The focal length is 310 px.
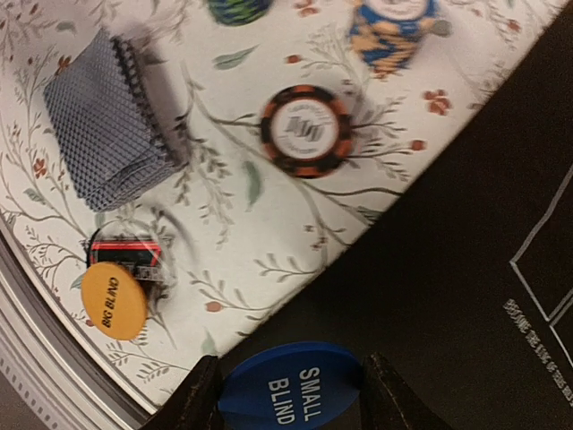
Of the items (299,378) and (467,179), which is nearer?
(299,378)

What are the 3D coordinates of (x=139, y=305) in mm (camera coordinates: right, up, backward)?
(-82, -51, -149)

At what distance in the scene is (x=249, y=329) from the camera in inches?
6.68

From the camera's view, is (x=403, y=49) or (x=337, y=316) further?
(x=337, y=316)

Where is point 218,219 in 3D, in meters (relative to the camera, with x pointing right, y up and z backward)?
(-0.038, -0.003, -0.165)

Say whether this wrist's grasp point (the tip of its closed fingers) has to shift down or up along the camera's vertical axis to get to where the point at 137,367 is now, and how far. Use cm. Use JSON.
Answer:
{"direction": "down", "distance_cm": 5.7}

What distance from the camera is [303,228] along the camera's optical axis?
16.2 centimetres

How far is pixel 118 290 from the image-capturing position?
14.9cm

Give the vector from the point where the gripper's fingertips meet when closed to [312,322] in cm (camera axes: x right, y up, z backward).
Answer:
(1.2, -0.6, -6.4)

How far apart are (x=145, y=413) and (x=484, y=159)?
1.022 ft

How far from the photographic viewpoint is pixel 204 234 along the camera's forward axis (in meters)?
0.167

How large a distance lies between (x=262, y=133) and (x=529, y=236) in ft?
0.543

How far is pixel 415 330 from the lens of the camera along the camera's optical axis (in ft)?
0.508

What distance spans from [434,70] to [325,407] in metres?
0.175

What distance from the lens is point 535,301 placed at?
0.489ft

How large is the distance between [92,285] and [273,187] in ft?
0.397

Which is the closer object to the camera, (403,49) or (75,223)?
(403,49)

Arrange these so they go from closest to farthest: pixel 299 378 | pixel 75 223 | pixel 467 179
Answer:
pixel 299 378 → pixel 467 179 → pixel 75 223

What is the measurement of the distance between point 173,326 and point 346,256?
115 millimetres

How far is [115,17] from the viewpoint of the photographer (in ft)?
0.524

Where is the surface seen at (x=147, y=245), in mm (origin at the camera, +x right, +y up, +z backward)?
(-83, -19, -166)

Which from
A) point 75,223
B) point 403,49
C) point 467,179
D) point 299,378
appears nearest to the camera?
point 299,378

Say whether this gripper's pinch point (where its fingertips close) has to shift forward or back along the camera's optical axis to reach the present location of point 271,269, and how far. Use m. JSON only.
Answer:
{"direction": "forward", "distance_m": 0.072}

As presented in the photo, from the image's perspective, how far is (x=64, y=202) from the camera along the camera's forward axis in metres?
0.173

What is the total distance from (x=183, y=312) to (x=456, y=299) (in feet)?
0.530

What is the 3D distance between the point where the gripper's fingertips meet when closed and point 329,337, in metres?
0.070

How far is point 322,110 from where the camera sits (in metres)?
0.123
